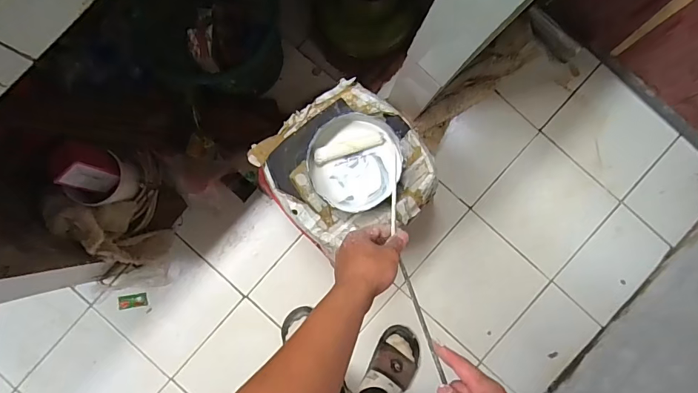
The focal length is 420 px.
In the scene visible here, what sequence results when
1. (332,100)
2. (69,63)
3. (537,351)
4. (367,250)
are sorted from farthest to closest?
(537,351) > (69,63) > (332,100) > (367,250)

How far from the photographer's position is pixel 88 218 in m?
1.018

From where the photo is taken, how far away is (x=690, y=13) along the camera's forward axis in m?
0.865

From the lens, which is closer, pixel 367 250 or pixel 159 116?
pixel 367 250

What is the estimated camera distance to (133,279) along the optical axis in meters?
1.152

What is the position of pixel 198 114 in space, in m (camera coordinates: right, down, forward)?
(-0.402, -0.218, 1.113)

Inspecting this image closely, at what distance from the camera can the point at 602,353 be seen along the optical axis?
1.079 metres

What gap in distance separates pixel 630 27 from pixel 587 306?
744mm

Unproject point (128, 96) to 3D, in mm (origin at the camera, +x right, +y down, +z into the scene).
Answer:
(-557, -252, 1056)

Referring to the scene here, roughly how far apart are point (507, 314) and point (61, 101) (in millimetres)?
1266

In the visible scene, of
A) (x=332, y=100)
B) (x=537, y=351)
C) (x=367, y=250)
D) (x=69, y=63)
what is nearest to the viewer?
(x=367, y=250)

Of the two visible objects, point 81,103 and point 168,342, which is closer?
point 81,103

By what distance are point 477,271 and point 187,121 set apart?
0.887 metres

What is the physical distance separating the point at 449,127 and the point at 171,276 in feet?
2.890

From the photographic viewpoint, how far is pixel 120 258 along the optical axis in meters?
1.094

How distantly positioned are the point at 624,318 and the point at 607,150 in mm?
457

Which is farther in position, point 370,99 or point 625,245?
point 625,245

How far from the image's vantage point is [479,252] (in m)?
1.163

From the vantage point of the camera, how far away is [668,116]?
3.687 feet

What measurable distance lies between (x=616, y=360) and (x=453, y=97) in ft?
2.541

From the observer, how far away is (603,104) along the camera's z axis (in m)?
1.173

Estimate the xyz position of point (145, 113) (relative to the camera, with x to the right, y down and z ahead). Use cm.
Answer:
(-52.6, -21.5, 107.9)

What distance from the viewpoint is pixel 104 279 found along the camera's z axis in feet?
3.762
